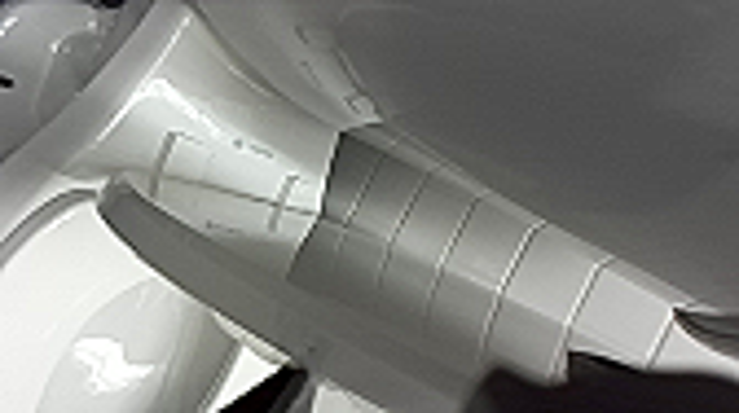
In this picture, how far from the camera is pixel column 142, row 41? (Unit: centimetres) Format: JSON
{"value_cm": 29.4}
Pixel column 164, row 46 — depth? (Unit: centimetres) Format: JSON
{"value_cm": 29.6}
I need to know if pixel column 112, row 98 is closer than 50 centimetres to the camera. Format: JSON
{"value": true}
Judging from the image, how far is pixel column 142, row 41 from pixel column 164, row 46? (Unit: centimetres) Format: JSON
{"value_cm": 1.6}
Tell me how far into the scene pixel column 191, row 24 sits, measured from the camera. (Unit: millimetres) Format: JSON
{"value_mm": 298}
